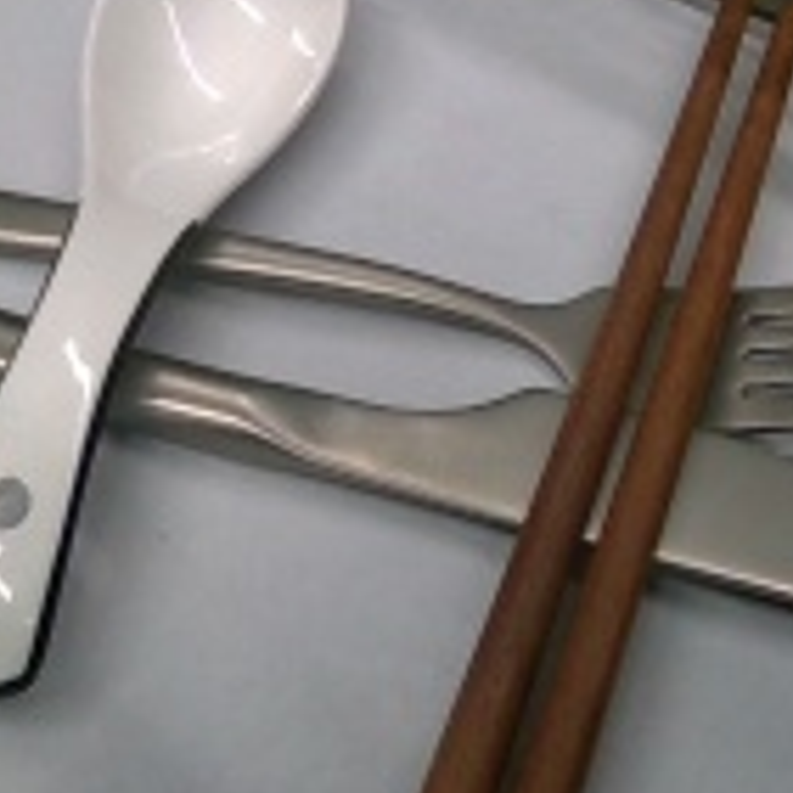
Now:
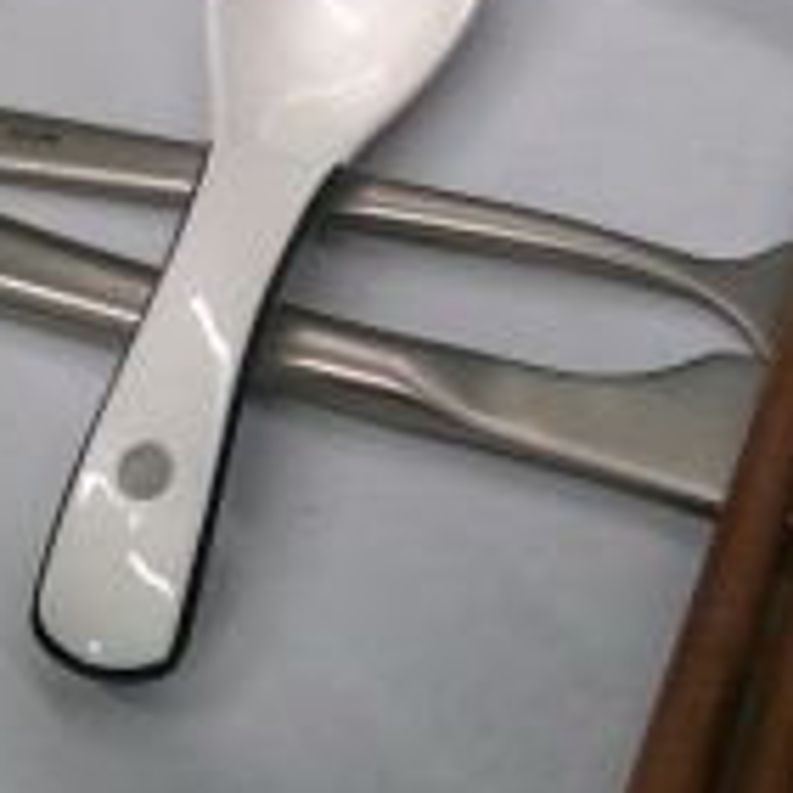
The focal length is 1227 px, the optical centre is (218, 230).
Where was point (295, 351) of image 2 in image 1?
[150, 393]
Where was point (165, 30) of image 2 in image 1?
[48, 96]
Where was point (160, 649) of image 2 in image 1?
[16, 667]
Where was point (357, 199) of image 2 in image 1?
[213, 253]
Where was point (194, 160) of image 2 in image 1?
[64, 217]
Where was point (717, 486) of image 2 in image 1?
[520, 508]
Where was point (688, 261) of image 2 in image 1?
[509, 306]
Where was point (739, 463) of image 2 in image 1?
[539, 487]
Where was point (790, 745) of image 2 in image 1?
[568, 733]
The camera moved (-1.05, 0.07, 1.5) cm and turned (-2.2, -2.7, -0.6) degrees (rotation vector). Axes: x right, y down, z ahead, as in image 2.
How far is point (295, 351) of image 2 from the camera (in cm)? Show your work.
In image 1: (150, 393)
Lens distortion: small
Corrected for the turn = (150, 393) rotated by (2.2, 2.7, 0.6) degrees = (207, 345)
Parallax in x = 207 - 295 = -88 px
Pixels from centre = 207 - 218 = -11 px
Depth = (focal length * move right - pixels from centre * move ahead) / parallax = (1227 * (-1.05) - (-11) * 1.5) / (-88) = (-1288.35 - (-16.5)) / (-88) = -1271.85 / (-88) = 14.5 cm
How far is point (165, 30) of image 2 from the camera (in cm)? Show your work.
In image 1: (48, 96)
Lens distortion: small
Corrected for the turn = (48, 96) rotated by (2.2, 2.7, 0.6) degrees = (108, 47)
Parallax in x = 108 - 165 = -57 px
Pixels from centre = 108 - 218 = -110 px
Depth = (focal length * move right - pixels from centre * move ahead) / parallax = (1227 * (-1.05) - (-110) * 1.5) / (-57) = (-1288.35 - (-165)) / (-57) = -1123.35 / (-57) = 19.7 cm
